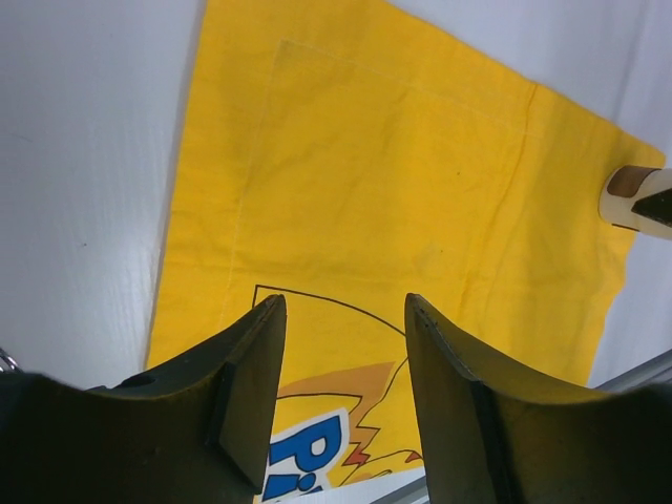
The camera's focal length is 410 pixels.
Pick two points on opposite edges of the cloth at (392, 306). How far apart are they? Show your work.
Actual span ≈ 39.0 cm
Endpoints: (360, 480), (444, 34)
Apparent span = √((444 - 360)² + (480 - 34)²) = 454 px
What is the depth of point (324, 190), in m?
0.28
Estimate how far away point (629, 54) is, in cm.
40.5
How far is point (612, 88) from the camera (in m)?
0.41
